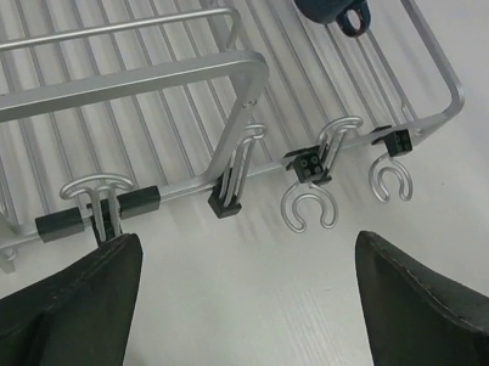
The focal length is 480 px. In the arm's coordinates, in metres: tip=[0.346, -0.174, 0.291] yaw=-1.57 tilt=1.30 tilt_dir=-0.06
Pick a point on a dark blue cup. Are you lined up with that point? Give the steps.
Dark blue cup: pixel (325, 6)
Spot straight below the gripper: (177, 337)
Offset right in the picture ~ 0.115 m
Offset up in the picture ~ 0.296 m
Picture right, in the arm's axes = (cos(yaw), sin(yaw)) = (cos(-1.57), sin(-1.57)) = (0.001, -1.000)
Picture up, in the arm's axes = (-sin(yaw), cos(yaw)) = (1.000, 0.001)
Move = offset right * picture right + offset up * picture up = 0.115 * (0.001, -1.000) + 0.296 * (1.000, 0.001) = (0.296, -0.115) m
Goal = tip + move = (0.346, -0.174) + (0.296, -0.115) = (0.642, -0.289) m
Distance to move = sqrt(0.296**2 + (-0.115)**2) = 0.318 m
Lined up (within 0.02 m)? 0.318 >= 0.02, so no
